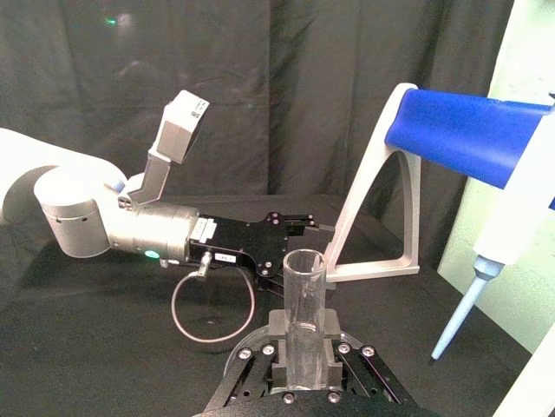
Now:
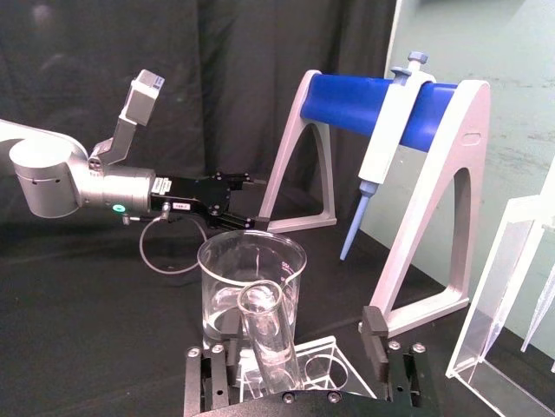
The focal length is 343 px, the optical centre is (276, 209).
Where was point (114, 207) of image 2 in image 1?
[147, 252]
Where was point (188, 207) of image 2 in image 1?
[234, 259]
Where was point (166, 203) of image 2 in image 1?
[207, 254]
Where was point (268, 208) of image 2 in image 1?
[335, 251]
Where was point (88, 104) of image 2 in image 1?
[149, 115]
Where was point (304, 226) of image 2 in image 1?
[379, 274]
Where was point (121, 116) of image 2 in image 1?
[152, 152]
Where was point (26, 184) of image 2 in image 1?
[51, 221]
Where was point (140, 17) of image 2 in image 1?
[207, 21]
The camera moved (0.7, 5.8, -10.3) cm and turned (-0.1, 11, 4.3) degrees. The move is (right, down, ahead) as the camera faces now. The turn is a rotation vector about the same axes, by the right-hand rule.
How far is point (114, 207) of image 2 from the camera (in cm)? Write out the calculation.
In image 1: (147, 252)
Lens distortion: small
Without the rotation = (147, 252) rotated by (0.1, -11, -4.3) degrees = (69, 269)
Parallax in y = 269 - 207 = 62 px
Pixels from centre = 269 - 209 = 60 px
Depth = (focal length * move down - pixels from centre * move ahead) / parallax = (343 * 5.8 - 60 * (-10.3)) / 62 = (1989.4 - (-618)) / 62 = 2607.4 / 62 = 42.1 cm
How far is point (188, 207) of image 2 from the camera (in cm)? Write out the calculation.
In image 1: (234, 259)
Lens distortion: small
Without the rotation = (234, 259) rotated by (0.1, -11, -4.3) degrees = (169, 266)
Parallax in y = 266 - 207 = 59 px
Pixels from centre = 266 - 209 = 57 px
Depth = (focal length * move down - pixels from centre * move ahead) / parallax = (343 * 5.8 - 57 * (-10.3)) / 59 = (1989.4 - (-587.1)) / 59 = 2576.5 / 59 = 43.7 cm
